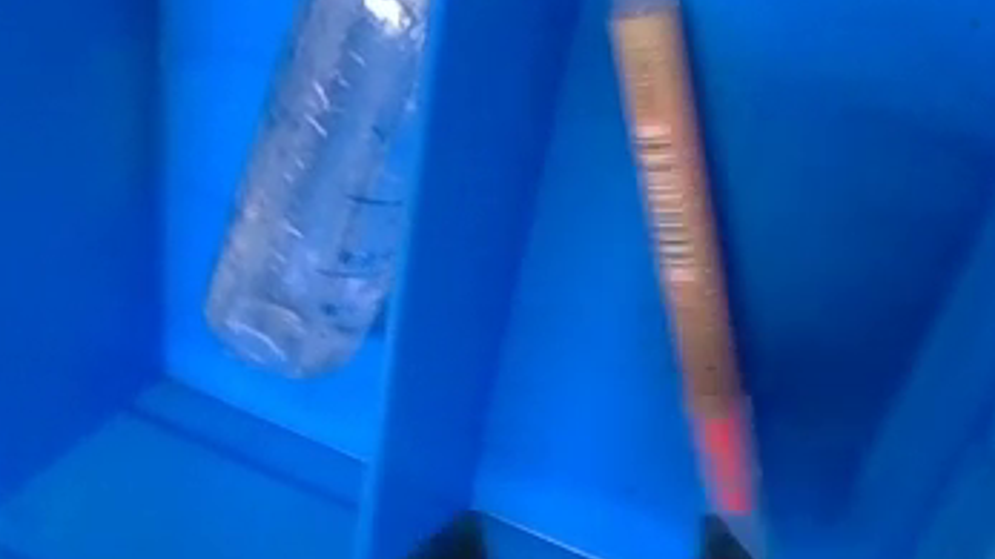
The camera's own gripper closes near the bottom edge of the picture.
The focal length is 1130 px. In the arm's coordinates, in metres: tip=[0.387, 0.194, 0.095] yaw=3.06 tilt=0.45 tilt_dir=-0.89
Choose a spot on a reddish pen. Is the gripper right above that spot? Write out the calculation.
Reddish pen: at (681, 236)
Spot straight below the gripper: (736, 291)
Error right in the image ≈ -0.009 m
Error up in the image ≈ 0.012 m
Image right, in the arm's axes = (cos(yaw), sin(yaw)) = (cos(3.06), sin(3.06)) = (-0.997, 0.082)
Image up, in the arm's axes = (-sin(yaw), cos(yaw)) = (-0.082, -0.997)
Move = error right · image right + error up · image up = -0.009 · (-0.997, 0.082) + 0.012 · (-0.082, -0.997) = (0.008, -0.013) m
Target = tip + move = (0.387, 0.194) + (0.008, -0.013) = (0.395, 0.181) m
Distance to move = √(0.008² + (-0.013)²) = 0.015 m
Lined up (within 0.02 m)? 0.015 < 0.02, so yes
